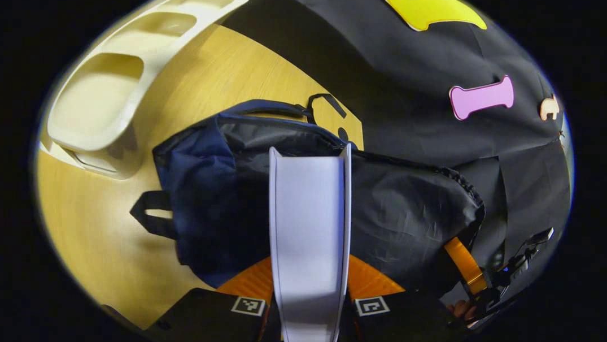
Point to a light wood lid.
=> There isn't a light wood lid in this view.
